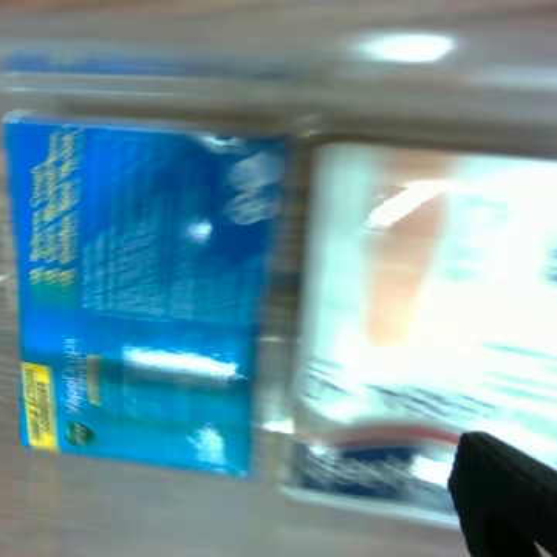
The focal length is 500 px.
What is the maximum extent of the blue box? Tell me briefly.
The longest visible dimension of the blue box is 4.2 in.
